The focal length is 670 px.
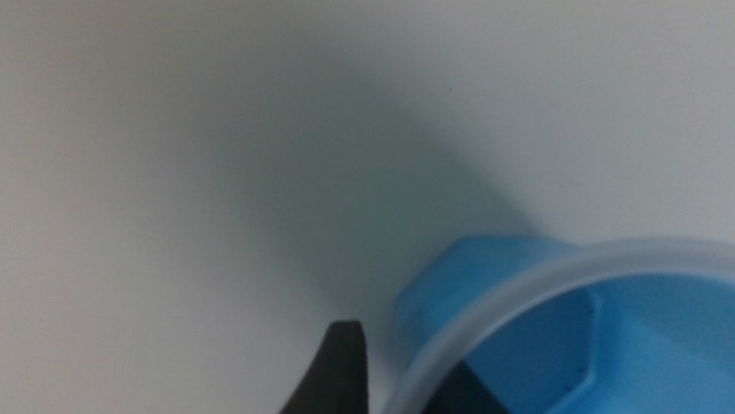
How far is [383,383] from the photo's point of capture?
0.16m

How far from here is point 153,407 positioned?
15.5cm

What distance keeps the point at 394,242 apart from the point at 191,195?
47mm

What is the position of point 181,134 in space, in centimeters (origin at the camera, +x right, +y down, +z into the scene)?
(-4.1, -1.6, 15.0)

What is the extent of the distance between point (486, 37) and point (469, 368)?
8.2 cm

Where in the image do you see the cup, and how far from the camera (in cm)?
[605,337], 15.9 cm

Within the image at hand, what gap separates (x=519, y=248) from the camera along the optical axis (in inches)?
6.12

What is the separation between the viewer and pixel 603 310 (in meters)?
0.16

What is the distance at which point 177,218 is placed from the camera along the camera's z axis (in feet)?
0.50

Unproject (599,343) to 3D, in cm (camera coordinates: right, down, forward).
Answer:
(5.5, 3.2, 16.0)

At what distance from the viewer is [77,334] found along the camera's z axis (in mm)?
153

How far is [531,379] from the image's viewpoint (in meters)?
0.16

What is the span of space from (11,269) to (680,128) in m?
0.15

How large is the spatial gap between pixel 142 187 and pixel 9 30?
0.145ft

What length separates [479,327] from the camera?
6.05 inches
